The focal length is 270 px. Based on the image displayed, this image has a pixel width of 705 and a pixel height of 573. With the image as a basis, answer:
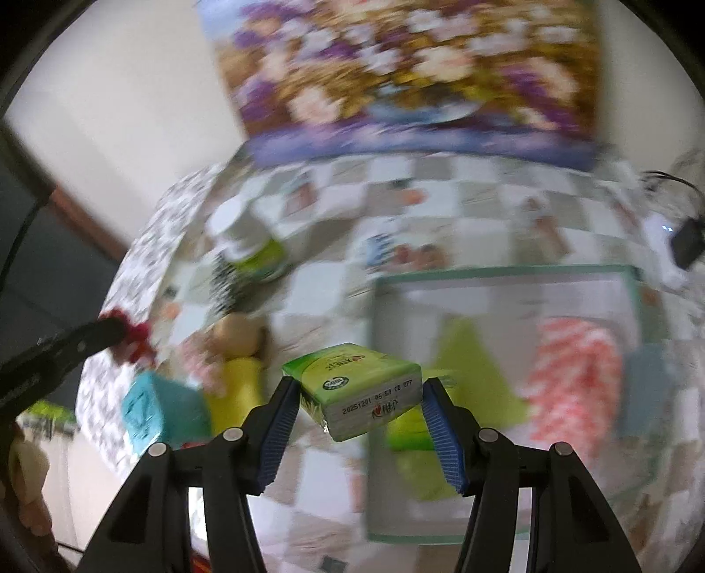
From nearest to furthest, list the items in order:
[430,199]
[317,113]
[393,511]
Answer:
[393,511]
[430,199]
[317,113]

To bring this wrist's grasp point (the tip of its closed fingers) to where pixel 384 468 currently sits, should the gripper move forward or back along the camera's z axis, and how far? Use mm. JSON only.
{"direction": "forward", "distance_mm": 72}

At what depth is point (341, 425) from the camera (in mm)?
101

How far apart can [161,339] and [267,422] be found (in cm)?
35.2

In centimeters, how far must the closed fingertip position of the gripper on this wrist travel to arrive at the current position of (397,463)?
12.1

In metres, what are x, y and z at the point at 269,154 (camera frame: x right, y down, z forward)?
(-0.160, -0.283, 0.414)

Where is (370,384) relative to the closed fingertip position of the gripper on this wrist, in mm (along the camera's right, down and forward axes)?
(4, -8, -26)

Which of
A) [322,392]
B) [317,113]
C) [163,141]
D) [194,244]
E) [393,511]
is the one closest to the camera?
[322,392]

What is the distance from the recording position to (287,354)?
0.272 meters

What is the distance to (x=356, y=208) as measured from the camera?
33.2 centimetres

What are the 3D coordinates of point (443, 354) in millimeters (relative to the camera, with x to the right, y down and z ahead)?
(76, 38, 227)

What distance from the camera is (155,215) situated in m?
0.525

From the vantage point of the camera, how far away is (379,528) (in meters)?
0.178

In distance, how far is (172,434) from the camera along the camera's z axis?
0.595 feet

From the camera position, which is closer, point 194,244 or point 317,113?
point 317,113

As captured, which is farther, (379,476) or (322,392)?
(379,476)

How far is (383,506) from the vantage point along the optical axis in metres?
0.187

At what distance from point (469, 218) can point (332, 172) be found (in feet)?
0.728

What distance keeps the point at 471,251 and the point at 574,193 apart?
20.7cm

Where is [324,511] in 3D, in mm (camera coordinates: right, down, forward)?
(-30, 183, 197)

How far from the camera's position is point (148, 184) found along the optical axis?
2.065 feet

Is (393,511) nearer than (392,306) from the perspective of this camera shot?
Yes

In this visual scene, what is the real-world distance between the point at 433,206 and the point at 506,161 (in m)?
0.158

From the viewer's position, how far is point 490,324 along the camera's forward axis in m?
0.229

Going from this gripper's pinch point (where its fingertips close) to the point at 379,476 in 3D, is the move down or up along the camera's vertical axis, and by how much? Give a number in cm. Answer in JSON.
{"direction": "down", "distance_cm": 10.5}

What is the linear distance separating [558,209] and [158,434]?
500 millimetres

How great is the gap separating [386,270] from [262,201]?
255 millimetres
